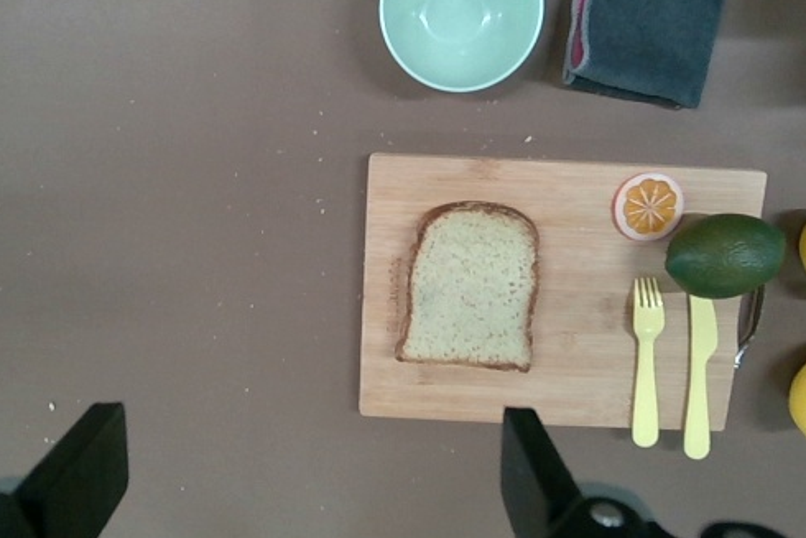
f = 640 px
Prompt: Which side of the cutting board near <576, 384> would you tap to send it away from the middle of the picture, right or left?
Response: left

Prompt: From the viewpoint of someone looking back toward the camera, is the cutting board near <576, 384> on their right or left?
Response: left

